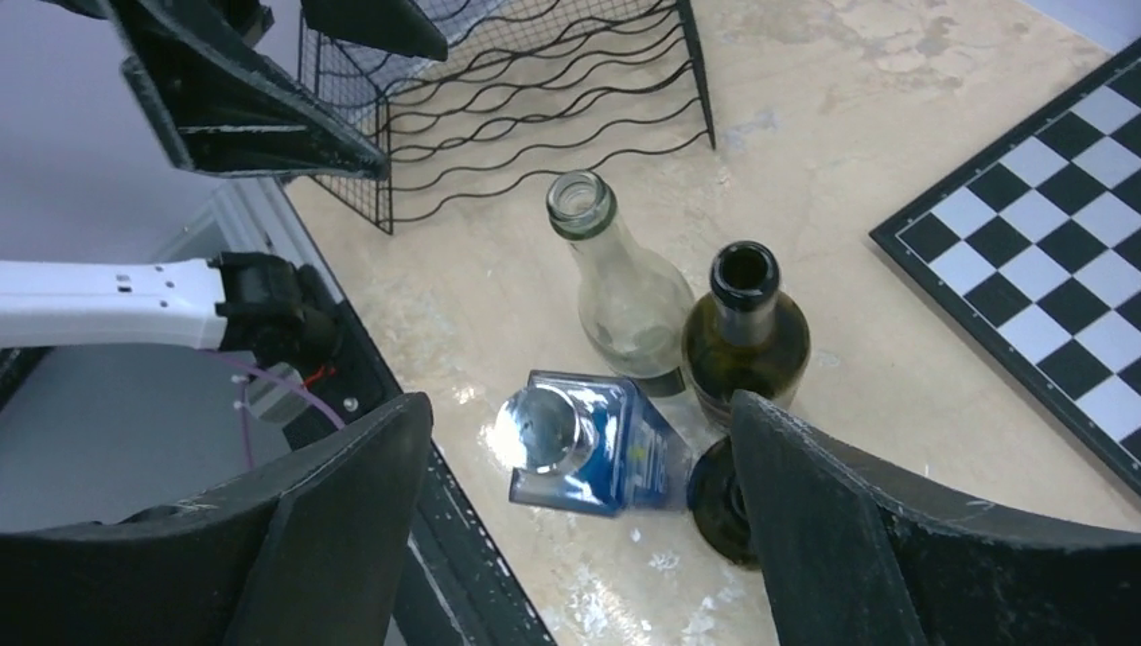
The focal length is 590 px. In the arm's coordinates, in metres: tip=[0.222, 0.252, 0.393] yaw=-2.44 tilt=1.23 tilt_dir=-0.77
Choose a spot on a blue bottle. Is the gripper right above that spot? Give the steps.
Blue bottle: at (604, 460)
Going straight down, the gripper lands at: (694, 536)
Error right in the image ≈ -0.012 m
Error up in the image ≈ 0.010 m
Image right, in the arm's axes = (cos(yaw), sin(yaw)) = (cos(-2.44), sin(-2.44)) = (-0.764, -0.645)
Image up, in the arm's axes = (-sin(yaw), cos(yaw)) = (0.645, -0.764)
Move = error right × image right + error up × image up = -0.012 × (-0.764, -0.645) + 0.010 × (0.645, -0.764) = (0.016, 0.000) m
Goal = tip + move = (0.222, 0.252) + (0.016, 0.000) = (0.238, 0.252) m
Distance to move = √(0.016² + 0.000²) = 0.016 m
Lined up (within 0.02 m)? 0.016 < 0.02, so yes
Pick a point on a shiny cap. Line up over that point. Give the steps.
Shiny cap: at (536, 420)
Going straight down, the gripper lands at: (694, 536)
Error right in the image ≈ -0.032 m
Error up in the image ≈ 0.022 m
Image right, in the arm's axes = (cos(yaw), sin(yaw)) = (cos(-2.44), sin(-2.44)) = (-0.764, -0.645)
Image up, in the arm's axes = (-sin(yaw), cos(yaw)) = (0.645, -0.764)
Move = error right × image right + error up × image up = -0.032 × (-0.764, -0.645) + 0.022 × (0.645, -0.764) = (0.039, 0.004) m
Goal = tip + move = (0.222, 0.252) + (0.039, 0.004) = (0.261, 0.256) m
Distance to move = √(0.039² + 0.004²) = 0.039 m
Lined up before moving (within 0.02 m)? 0.039 ≥ 0.02, so no
